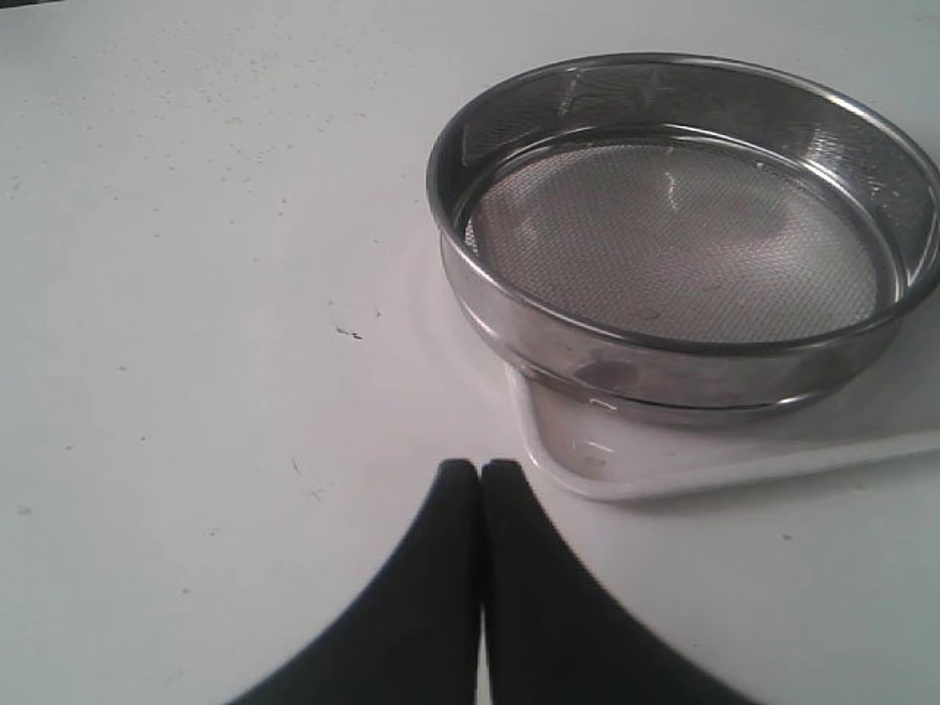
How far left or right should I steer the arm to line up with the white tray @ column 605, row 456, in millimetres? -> Just about 50 mm to the right.
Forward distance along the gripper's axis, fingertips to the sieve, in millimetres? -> Looks like 235 mm.
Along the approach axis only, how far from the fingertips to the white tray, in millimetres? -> 134 mm forward.
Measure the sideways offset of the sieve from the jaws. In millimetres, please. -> It's 102 mm to the right.
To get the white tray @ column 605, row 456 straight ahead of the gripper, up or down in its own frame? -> You'd move down.
